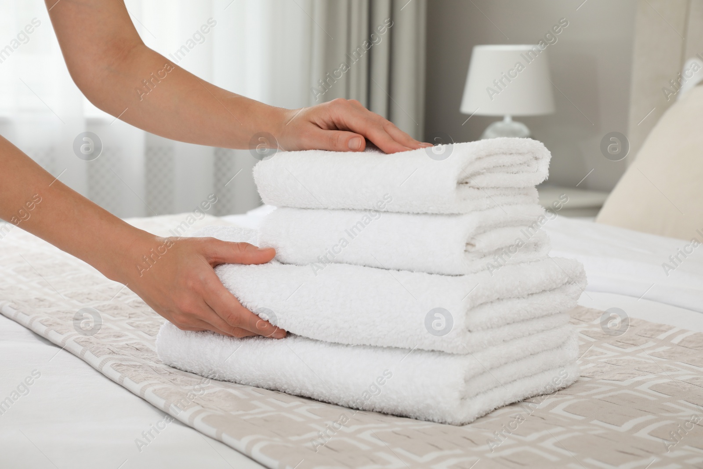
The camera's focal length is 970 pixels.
### The stack of white towel @ [399, 282] is how far from the table lamp @ [508, 86]? (in centimeters)
188.0 centimetres

### The table lamp — how wide is it in reality? (in centimeters)
24.9 centimetres

### length the top towel @ [407, 178] please
(in centimeters)
26.3 centimetres

